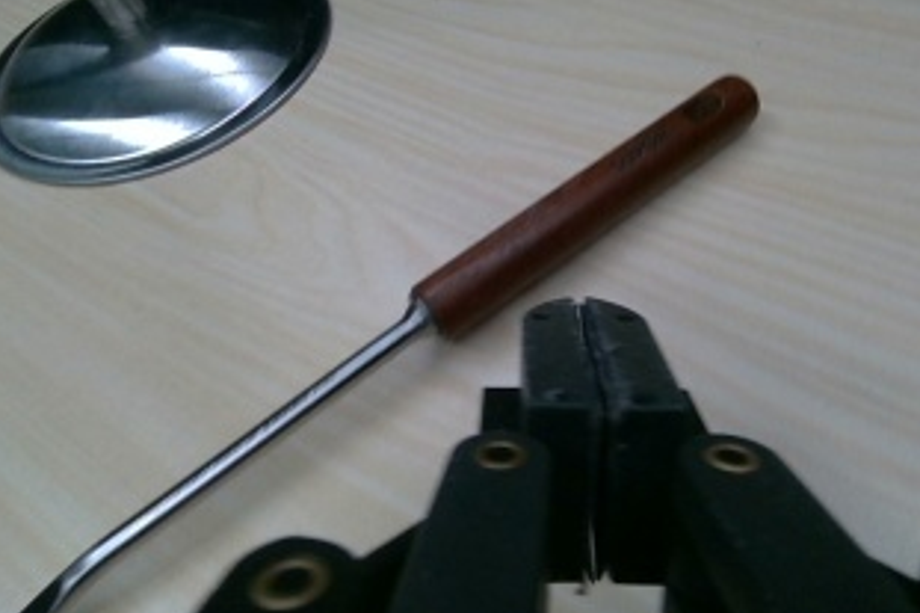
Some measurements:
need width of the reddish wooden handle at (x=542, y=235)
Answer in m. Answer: Roughly 0.017m.
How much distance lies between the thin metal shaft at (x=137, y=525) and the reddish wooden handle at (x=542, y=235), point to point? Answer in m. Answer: Roughly 0.124m.
